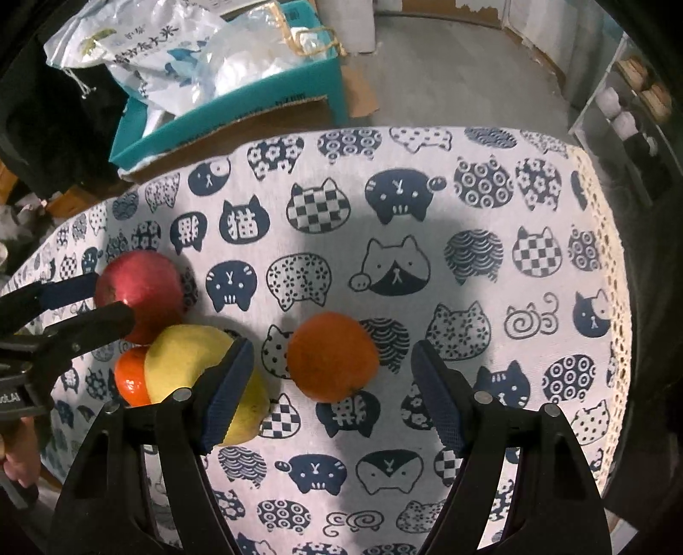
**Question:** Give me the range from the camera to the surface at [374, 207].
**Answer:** 15.1 cm.

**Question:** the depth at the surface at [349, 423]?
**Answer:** 14.4 cm.

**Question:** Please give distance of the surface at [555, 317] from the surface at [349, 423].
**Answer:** 14.8 cm.

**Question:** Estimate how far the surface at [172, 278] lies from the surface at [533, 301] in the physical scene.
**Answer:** 23.3 cm.

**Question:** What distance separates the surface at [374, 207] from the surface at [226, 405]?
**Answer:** 12.8 cm.

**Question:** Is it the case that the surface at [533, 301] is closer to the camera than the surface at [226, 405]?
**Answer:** Nope.

